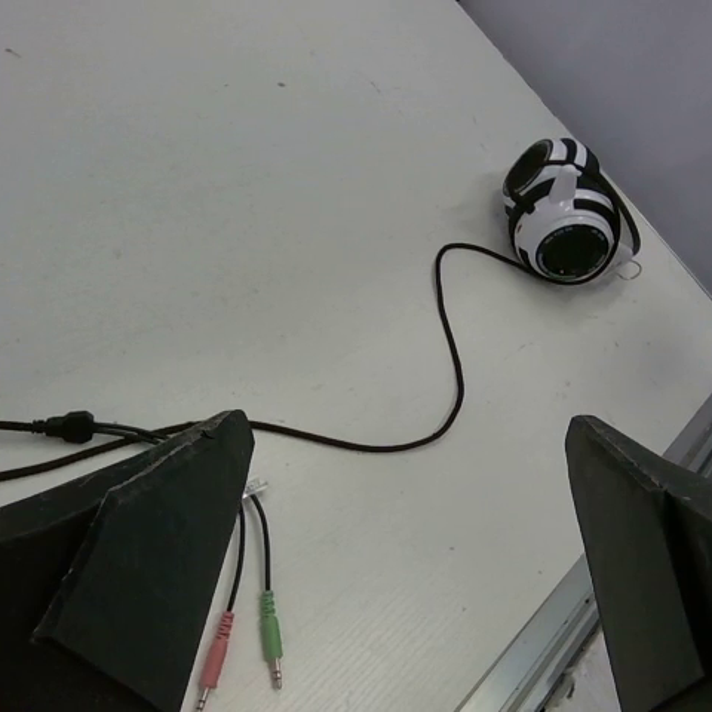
If the gripper drifted off the headphones seen at (x=567, y=214) and ended up over the pink plug seen at (x=218, y=648), which way did it drift, left or right? Answer: left
If the image is rotated 180 degrees, which side of the pink plug seen at (x=218, y=648) does the headphones seen at (x=567, y=214) end up on: left or right? Answer: left
Assuming the pink plug seen at (x=218, y=648) and the headphones seen at (x=567, y=214) were identical in real size, which would cover fewer pixels, the headphones seen at (x=567, y=214) or the pink plug seen at (x=218, y=648)? Answer: the headphones
